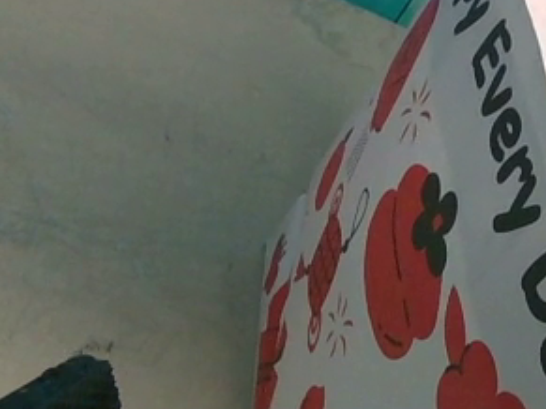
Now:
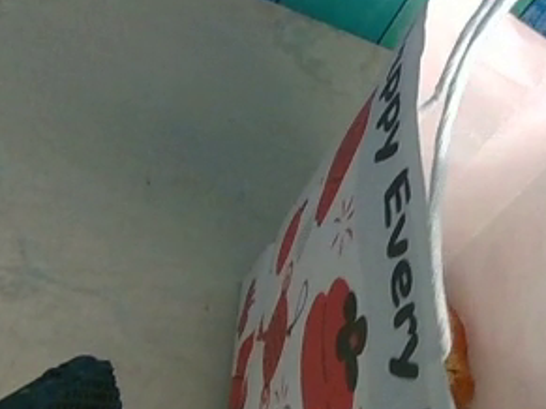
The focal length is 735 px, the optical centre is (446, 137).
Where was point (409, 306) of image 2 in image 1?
[520, 152]
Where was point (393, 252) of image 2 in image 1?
[490, 108]
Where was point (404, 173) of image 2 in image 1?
[500, 25]
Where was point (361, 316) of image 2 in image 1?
[446, 193]
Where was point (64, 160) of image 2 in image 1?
[79, 111]
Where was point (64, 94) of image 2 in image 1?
[79, 47]
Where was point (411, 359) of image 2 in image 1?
[528, 203]
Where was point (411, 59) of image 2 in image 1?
out of view
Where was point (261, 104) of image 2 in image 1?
[281, 71]
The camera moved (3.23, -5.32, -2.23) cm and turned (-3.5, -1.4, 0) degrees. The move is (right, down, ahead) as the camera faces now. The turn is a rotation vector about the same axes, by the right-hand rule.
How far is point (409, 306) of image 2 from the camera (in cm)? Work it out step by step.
Same point in image 1: (520, 152)
Lens distortion: small
Without the rotation = (520, 152) rotated by (3.5, 1.4, 0) degrees = (538, 107)
Shift in y = 107 - 306 = -199 px
Pixels from centre = 107 - 137 = -30 px
Depth = (focal length × move down - pixels from centre × move ahead) / shift = (735 × (-5.32) - (-30) × (-2.23)) / (-199) = (-3910.2 - 66.9) / (-199) = -3977.1 / (-199) = 20.0 cm
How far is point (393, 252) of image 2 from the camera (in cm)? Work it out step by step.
Same point in image 1: (490, 108)
Lens distortion: small
Without the rotation = (490, 108) rotated by (3.5, 1.4, 0) degrees = (508, 63)
Shift in y = 63 - 252 = -189 px
Pixels from centre = 63 - 137 = -74 px
Depth = (focal length × move down - pixels from centre × move ahead) / shift = (735 × (-5.32) - (-74) × (-2.23)) / (-189) = (-3910.2 - 165.02) / (-189) = -4075.22 / (-189) = 21.6 cm
